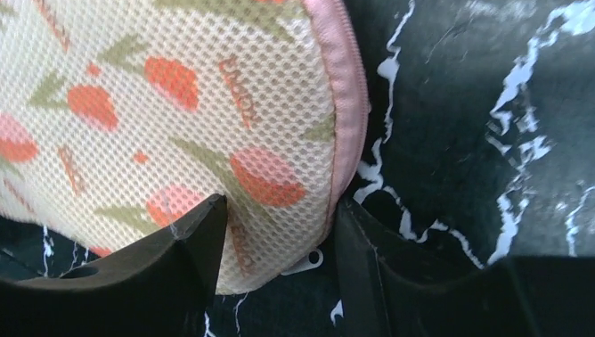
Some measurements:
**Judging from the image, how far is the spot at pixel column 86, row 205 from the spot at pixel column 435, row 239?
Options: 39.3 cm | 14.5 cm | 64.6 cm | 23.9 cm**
14.5 cm

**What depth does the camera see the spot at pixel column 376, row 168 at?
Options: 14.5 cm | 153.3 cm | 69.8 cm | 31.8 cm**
14.5 cm

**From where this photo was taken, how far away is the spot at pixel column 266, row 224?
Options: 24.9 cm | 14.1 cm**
14.1 cm

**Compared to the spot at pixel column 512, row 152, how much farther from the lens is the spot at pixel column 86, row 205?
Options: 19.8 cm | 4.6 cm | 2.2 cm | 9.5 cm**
4.6 cm

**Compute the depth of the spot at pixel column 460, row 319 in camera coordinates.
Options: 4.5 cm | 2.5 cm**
4.5 cm

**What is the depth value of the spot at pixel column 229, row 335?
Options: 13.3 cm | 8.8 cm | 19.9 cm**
19.9 cm

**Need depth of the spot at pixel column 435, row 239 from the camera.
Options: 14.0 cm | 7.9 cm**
14.0 cm

